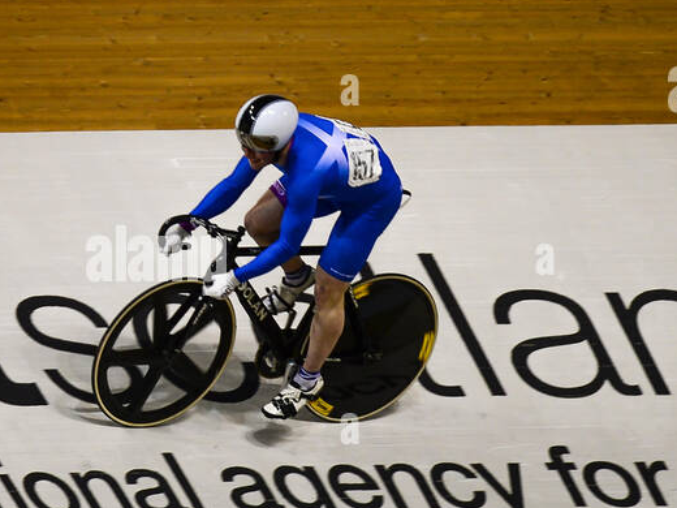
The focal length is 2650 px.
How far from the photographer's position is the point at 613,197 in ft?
39.4

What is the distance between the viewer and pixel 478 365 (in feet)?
38.9

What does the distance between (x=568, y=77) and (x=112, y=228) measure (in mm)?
2164

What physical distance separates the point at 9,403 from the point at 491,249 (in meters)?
2.25

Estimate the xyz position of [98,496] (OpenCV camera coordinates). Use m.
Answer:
(-1.06, 1.07, 11.63)

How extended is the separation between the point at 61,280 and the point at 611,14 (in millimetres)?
2752

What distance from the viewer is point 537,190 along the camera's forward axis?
39.3ft

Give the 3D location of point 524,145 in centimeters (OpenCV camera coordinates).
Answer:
(83, -49, 1198)

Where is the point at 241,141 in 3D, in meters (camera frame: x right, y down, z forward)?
(-0.37, -0.43, 10.04)

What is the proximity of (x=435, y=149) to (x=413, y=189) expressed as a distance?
0.69 ft

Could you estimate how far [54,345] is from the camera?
1172cm

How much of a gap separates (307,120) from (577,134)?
1996 mm

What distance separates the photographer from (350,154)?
10.4 metres

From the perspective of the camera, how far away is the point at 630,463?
39.0 ft

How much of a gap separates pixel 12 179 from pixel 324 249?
5.51 feet

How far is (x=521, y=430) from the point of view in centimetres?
1186

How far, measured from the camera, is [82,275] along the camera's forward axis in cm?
1177

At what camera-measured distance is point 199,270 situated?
38.0ft
